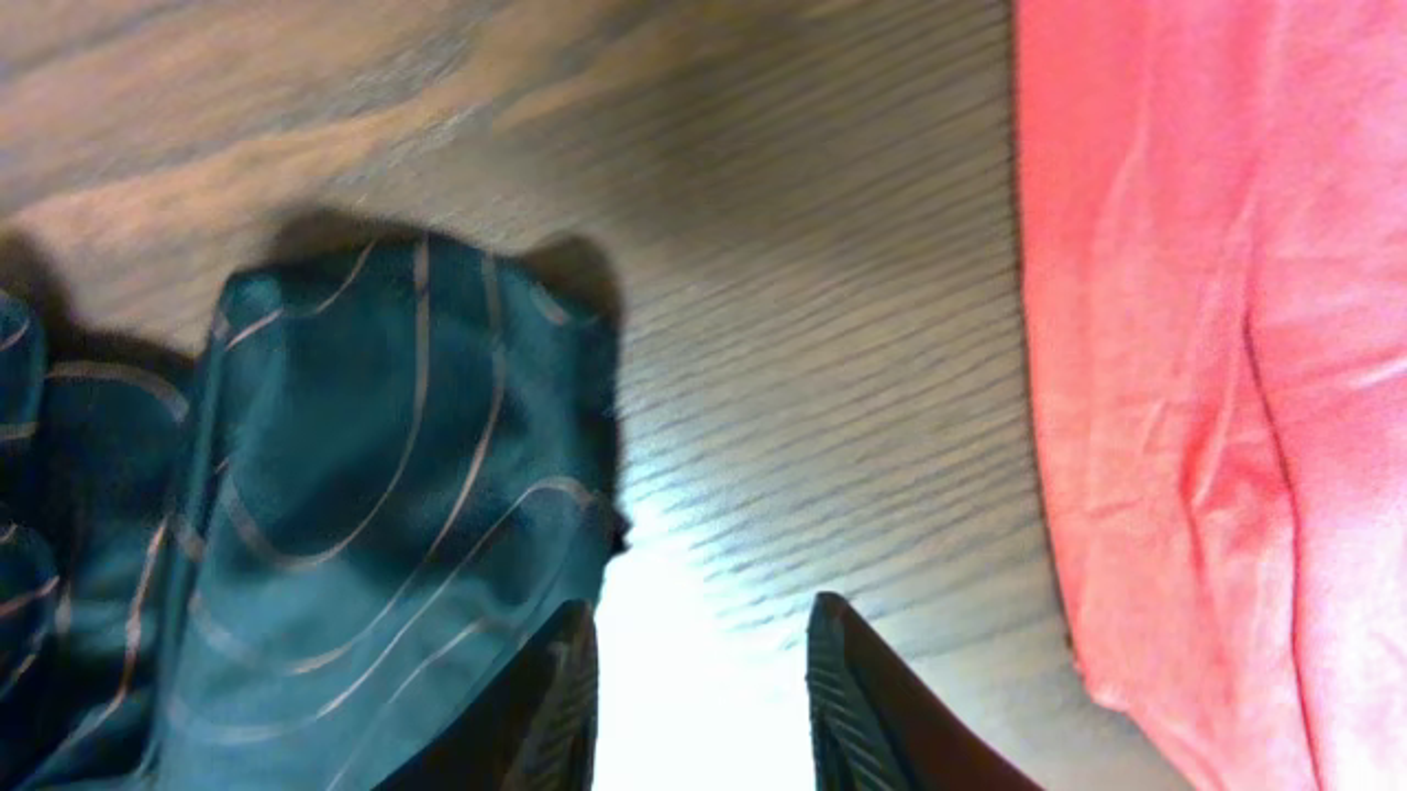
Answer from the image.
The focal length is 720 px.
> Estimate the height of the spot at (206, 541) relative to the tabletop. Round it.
3 cm.
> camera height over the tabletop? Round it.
17 cm.
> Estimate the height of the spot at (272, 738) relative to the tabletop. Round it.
3 cm.
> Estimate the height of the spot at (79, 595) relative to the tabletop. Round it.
2 cm.
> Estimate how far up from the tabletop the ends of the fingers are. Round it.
9 cm.
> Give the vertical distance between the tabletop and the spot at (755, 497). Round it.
0 cm.
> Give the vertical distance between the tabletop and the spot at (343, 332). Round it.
2 cm.
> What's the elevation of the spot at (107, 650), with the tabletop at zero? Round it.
2 cm.
